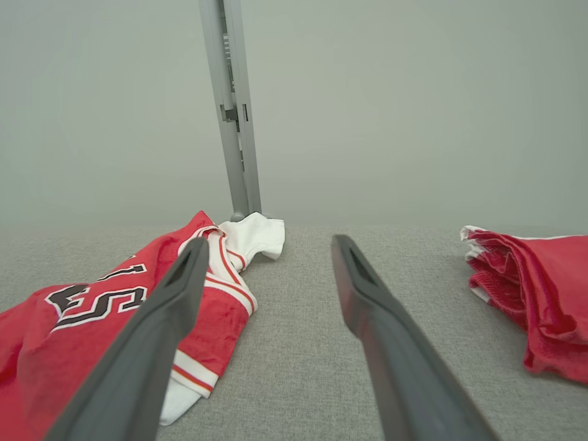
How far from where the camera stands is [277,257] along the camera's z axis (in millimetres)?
350

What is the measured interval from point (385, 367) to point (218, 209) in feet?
2.445

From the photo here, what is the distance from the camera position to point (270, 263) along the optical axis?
13.69 inches

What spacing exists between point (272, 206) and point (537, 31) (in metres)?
0.585

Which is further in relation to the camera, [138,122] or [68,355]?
[138,122]

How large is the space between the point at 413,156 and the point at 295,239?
38.7 centimetres

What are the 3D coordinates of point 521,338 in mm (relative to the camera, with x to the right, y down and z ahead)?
(175, 92, 252)

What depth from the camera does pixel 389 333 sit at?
74 mm

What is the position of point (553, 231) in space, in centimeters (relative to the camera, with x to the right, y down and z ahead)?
(32.5, 1.3, 41.4)

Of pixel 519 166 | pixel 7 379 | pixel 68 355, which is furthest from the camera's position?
pixel 519 166

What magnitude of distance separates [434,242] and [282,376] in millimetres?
258

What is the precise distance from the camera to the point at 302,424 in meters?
0.193

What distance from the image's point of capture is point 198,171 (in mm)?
733

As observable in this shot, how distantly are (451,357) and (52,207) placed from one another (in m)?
1.016

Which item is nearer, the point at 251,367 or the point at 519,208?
the point at 251,367

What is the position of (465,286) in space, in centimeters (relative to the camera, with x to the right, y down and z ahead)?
(16.2, 6.3, 30.9)

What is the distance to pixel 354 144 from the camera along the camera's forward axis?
25.98 inches

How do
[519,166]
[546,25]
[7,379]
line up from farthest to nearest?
[519,166] > [546,25] > [7,379]

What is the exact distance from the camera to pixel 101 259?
1.202ft

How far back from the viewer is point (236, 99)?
64.4cm

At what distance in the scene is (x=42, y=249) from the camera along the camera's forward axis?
0.399 m

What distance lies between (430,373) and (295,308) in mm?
225
